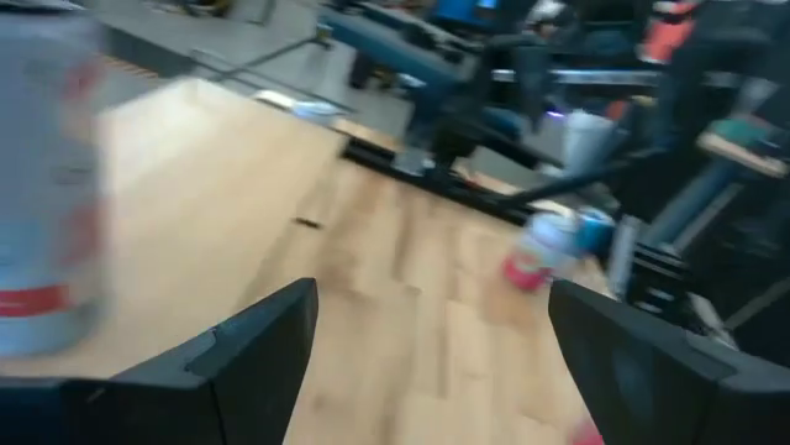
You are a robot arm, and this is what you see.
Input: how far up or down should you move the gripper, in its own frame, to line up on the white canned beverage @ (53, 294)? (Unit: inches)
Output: 1.2 in down
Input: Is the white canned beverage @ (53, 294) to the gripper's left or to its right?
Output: left
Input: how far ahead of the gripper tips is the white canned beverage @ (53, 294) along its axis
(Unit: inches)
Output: approximately 2.1 in
